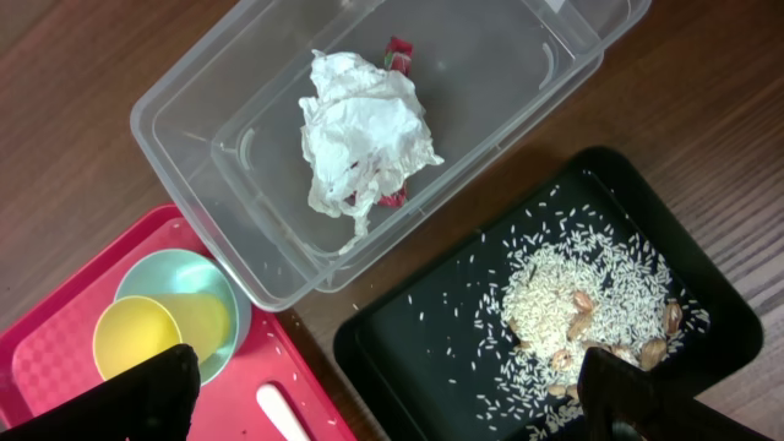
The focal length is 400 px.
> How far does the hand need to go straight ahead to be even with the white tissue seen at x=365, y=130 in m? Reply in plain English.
Looks like 0.241 m.
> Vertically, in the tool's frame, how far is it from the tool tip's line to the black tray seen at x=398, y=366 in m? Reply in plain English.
Around 0.192 m down, I think.
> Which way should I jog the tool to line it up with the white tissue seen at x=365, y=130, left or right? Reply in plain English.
Left, judging by the image.
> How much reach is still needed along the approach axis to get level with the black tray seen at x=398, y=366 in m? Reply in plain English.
0.192 m.
